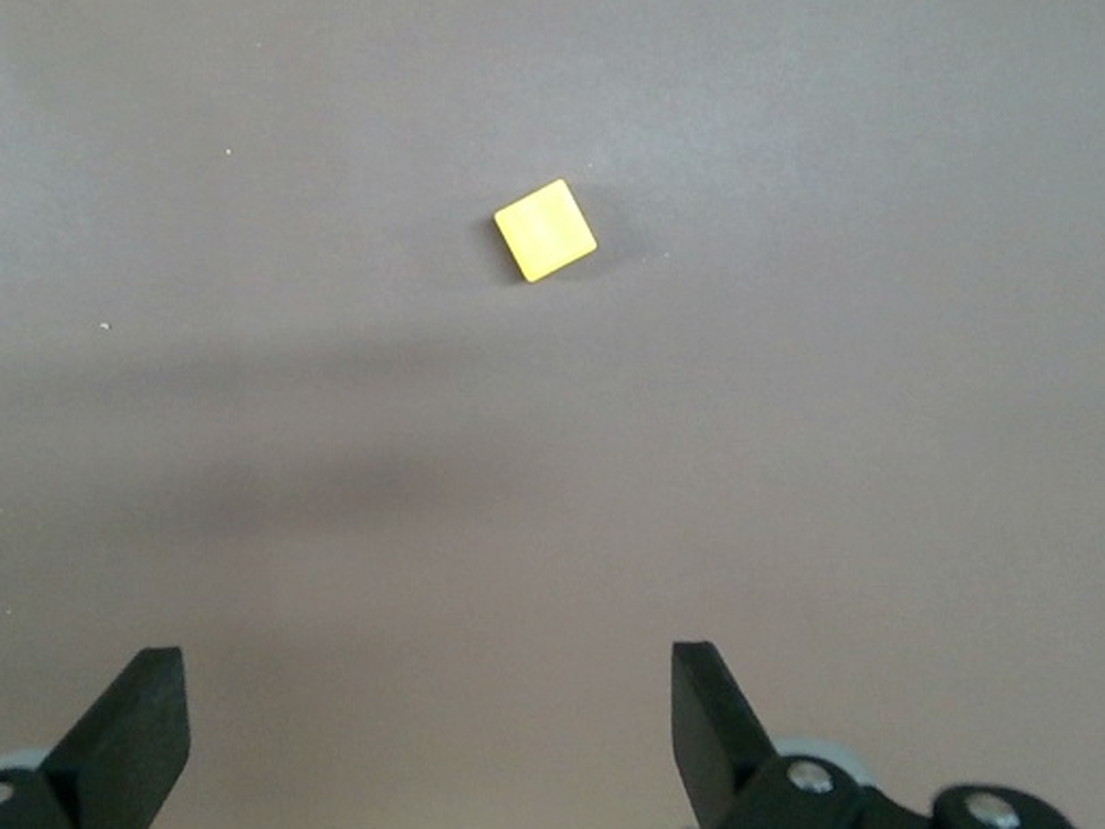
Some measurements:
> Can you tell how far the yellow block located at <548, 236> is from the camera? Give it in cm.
The yellow block located at <548, 236> sits about 53.6cm away.
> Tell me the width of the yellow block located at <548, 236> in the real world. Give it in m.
My estimate is 0.049m.
